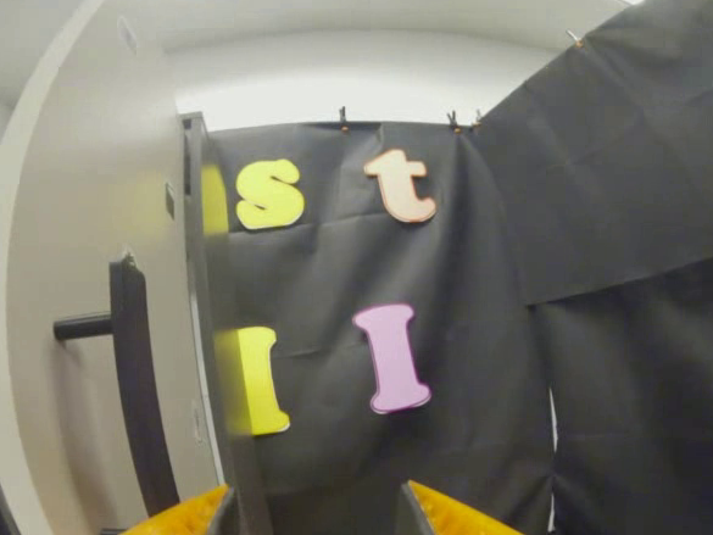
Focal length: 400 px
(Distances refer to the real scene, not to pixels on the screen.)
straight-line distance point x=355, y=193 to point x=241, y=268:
41 cm.
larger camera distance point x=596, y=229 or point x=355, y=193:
Point x=355, y=193.
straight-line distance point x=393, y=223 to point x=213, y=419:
83 cm.
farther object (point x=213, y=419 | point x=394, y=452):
Point x=394, y=452.
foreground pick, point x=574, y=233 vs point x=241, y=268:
Point x=574, y=233.
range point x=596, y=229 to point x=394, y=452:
80 cm.
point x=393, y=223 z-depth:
110 cm.
